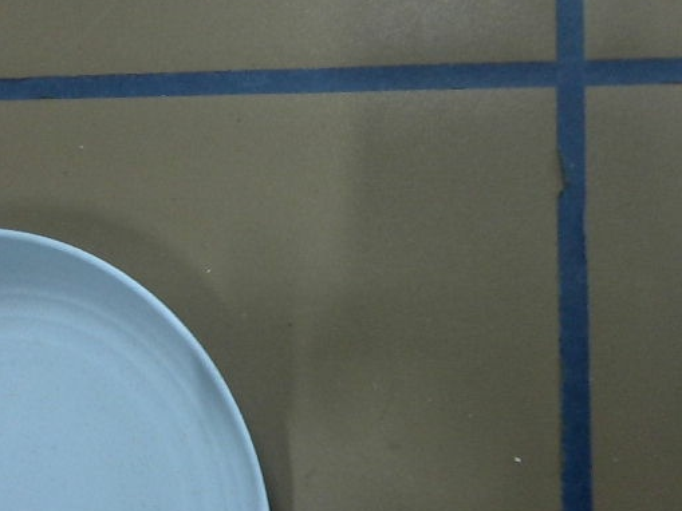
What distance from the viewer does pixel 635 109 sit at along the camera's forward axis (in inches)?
8.90

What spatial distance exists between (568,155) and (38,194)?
0.209 meters

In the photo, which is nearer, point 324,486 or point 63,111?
point 324,486

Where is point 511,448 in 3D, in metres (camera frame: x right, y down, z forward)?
(0.060, 0.068, 0.217)

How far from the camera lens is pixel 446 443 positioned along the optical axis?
220mm

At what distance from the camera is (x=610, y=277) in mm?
220

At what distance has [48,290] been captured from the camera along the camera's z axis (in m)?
0.235

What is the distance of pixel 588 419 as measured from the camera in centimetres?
21.5

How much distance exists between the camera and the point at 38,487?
0.767ft

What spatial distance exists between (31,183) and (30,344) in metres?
0.066

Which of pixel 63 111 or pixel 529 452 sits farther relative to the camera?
pixel 63 111

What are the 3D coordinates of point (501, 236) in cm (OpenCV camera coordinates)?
(5.9, -0.7, 22.7)

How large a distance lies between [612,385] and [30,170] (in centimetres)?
24.0

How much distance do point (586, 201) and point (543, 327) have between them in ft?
0.158

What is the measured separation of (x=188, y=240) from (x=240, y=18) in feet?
0.304

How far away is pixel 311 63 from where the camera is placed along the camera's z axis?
0.804 feet

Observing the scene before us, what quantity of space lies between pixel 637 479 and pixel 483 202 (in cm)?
10.9

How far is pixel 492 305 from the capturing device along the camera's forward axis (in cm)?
22.4

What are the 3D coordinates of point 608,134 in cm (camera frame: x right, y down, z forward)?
(9.8, -4.4, 22.6)

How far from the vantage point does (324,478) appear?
0.736 ft

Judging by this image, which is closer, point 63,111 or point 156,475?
point 156,475
